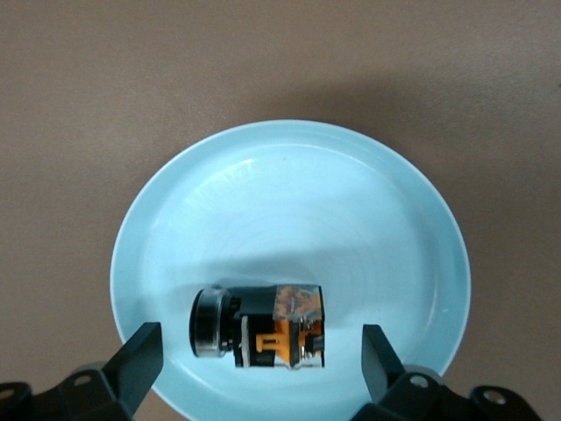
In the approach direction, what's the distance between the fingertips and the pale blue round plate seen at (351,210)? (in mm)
18
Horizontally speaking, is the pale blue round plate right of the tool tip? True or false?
true
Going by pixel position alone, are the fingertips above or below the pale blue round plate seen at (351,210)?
below
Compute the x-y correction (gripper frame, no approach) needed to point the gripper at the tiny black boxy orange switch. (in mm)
0 to the left, then 8 up
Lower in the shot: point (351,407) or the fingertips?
point (351,407)
